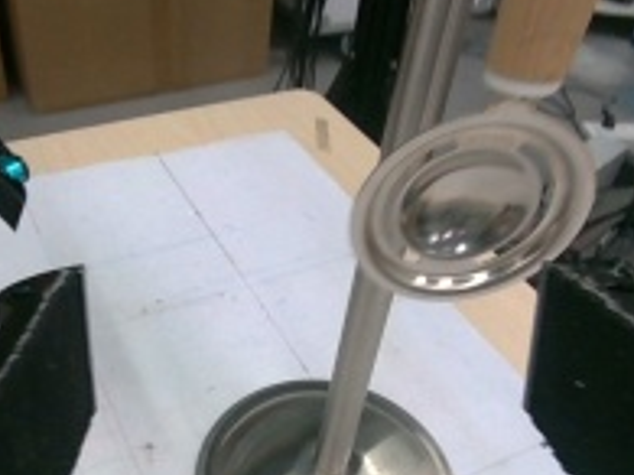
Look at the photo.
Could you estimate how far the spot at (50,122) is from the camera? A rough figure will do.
It's 1.9 metres away.

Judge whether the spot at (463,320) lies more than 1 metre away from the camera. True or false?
False

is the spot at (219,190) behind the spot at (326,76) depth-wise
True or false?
False

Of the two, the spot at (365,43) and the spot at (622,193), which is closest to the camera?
Pretty sure it's the spot at (365,43).

